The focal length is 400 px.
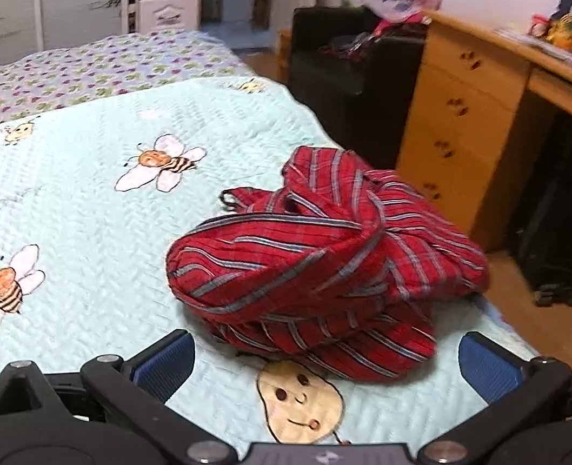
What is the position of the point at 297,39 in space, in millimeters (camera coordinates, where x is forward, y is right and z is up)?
(1575, 30, 814)

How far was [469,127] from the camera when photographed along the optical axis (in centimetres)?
103.4

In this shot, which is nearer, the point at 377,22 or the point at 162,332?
the point at 162,332

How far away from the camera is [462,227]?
44.93 inches

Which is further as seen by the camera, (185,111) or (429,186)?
(429,186)

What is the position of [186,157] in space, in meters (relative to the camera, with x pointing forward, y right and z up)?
(0.640, -0.162, 0.122)

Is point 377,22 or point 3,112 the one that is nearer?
point 3,112

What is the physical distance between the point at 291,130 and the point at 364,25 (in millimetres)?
1174

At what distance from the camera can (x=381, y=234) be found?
30.1 centimetres

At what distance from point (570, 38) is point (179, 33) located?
1.367 meters

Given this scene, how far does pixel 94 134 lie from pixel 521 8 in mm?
1472

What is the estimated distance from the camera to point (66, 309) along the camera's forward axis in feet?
1.290

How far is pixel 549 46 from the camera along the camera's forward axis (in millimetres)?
893

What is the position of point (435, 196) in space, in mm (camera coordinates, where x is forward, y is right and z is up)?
(1225, 472, 117)

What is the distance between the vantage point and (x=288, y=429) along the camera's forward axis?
301 mm

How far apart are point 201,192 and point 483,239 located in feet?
3.128

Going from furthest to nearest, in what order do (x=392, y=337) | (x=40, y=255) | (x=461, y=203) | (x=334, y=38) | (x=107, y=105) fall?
(x=334, y=38), (x=461, y=203), (x=107, y=105), (x=40, y=255), (x=392, y=337)

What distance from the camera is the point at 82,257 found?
456mm

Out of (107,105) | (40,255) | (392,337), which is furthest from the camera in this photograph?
(107,105)

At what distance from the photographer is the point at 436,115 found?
3.745ft

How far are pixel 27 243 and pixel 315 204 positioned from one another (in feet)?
1.298

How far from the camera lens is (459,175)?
110.8cm

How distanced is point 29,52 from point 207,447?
2.523 meters
